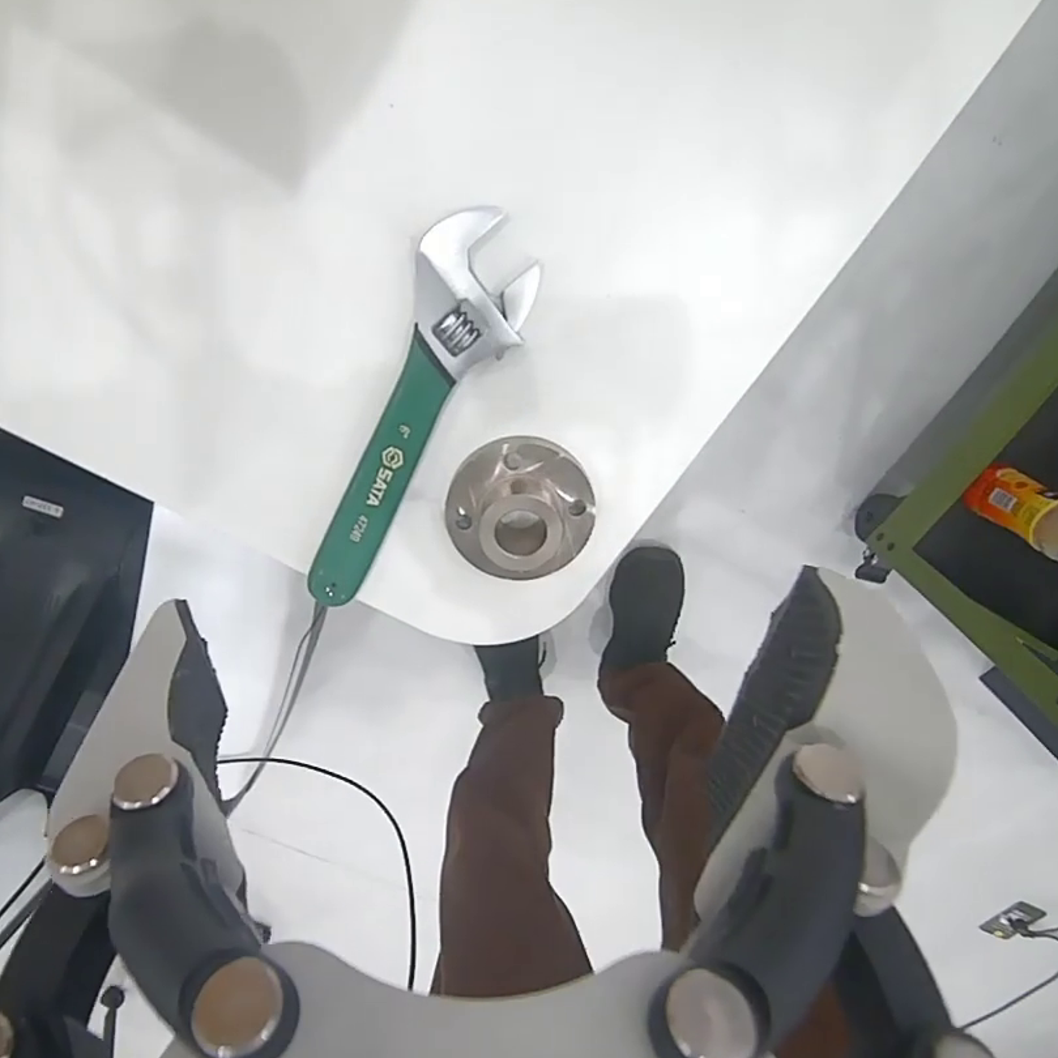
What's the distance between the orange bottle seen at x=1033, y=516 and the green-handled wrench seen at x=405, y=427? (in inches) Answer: 29.7 in.
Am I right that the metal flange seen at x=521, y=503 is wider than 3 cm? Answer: Yes.
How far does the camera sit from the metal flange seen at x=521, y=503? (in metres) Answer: 0.227 m.
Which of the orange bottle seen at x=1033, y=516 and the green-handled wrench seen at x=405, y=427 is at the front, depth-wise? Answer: The green-handled wrench.
